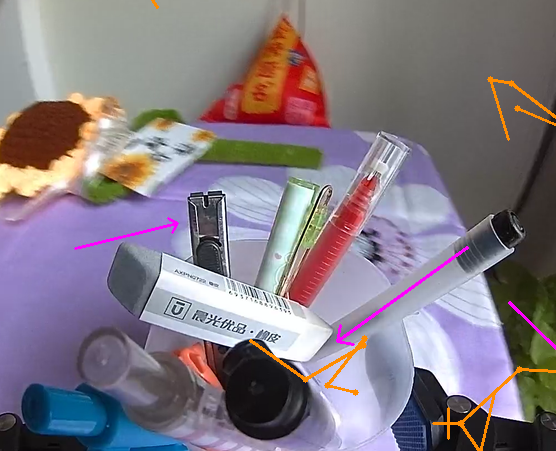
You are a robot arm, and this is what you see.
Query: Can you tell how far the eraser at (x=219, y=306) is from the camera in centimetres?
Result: Estimated at 7.9 cm.
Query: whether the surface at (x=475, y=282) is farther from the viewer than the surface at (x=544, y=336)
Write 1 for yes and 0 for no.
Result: 0
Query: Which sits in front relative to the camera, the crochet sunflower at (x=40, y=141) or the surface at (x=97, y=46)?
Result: The crochet sunflower at (x=40, y=141) is closer.
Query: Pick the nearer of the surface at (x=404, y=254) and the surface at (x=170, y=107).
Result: It's the surface at (x=404, y=254).
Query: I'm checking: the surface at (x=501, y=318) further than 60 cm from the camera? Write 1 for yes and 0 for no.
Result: 0
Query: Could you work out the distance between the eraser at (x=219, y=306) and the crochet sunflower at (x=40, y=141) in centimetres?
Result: Around 33.2 cm, point to point.
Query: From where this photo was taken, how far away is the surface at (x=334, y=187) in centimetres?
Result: Close to 31.4 cm.
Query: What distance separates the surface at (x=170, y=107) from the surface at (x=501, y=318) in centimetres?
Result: Estimated: 67.8 cm.
